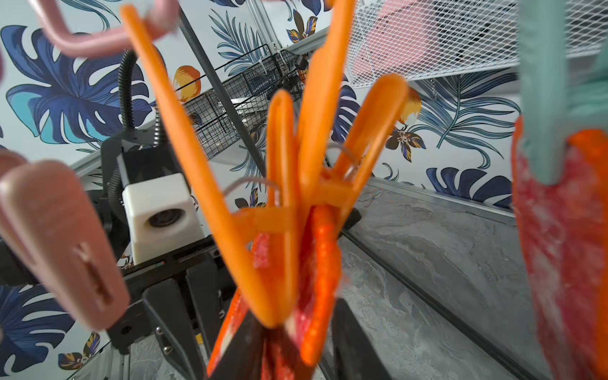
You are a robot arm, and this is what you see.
What is the Euclidean distance between point (215, 284) and point (427, 227)?
[1] 46.7 centimeters [2] 21.4 centimeters
=> 1
Depth-wise, which is further back, point (165, 376) or point (398, 374)?
[1] point (398, 374) [2] point (165, 376)
=> 2
distance point (165, 376) and point (167, 178)
[1] 223.3 centimeters [2] 138.6 centimeters [3] 53.4 centimeters [4] 86.0 centimeters
=> 3
Kindly provide the distance between point (398, 374) and point (182, 321).
[1] 32.5 centimeters [2] 142.3 centimeters [3] 68.0 centimeters [4] 298.0 centimeters
=> 1
What distance separates point (427, 227) from the camera?
[1] 29.5 centimeters [2] 51.6 centimeters
=> 2
What's the range from the camera to point (182, 321)?
[1] 16.4 centimeters [2] 137.4 centimeters [3] 33.3 centimeters [4] 67.6 centimeters
=> 1
